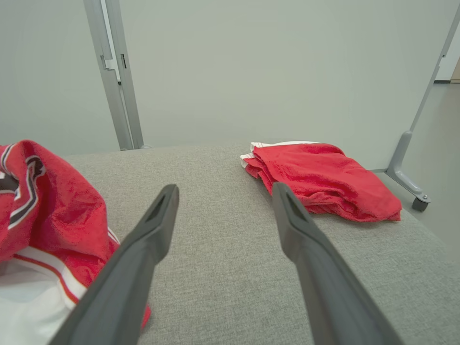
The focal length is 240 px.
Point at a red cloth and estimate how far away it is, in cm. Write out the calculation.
Location: (337, 188)
Edge pixels: (247, 163), (390, 192)
Apparent size = √((390 - 247)² + (192 - 163)²) = 146 px
Physical size ≈ 18.1 cm
Distance = focal length · physical size / apparent size = 240 · 18.1 / 146 = 29.8 cm
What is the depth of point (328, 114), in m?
0.790
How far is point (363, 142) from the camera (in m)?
0.881
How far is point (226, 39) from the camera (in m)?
0.627
